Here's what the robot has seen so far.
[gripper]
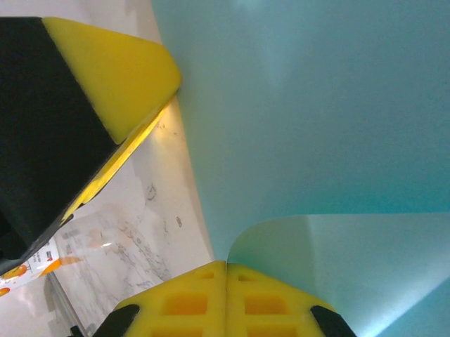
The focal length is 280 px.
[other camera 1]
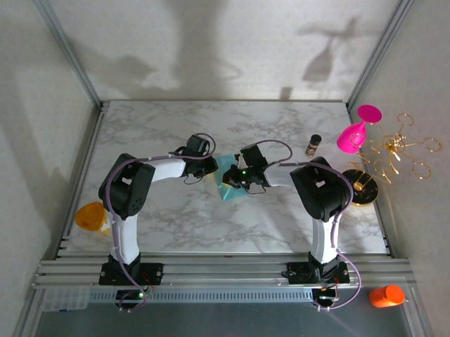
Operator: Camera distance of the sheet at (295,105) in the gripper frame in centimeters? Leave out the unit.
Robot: 7.2
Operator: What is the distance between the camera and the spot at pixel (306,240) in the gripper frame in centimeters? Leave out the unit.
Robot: 7.8
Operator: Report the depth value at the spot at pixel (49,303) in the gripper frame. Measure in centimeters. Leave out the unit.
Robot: 62.5
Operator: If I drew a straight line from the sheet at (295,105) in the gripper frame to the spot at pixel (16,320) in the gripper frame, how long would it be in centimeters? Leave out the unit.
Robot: 77.1
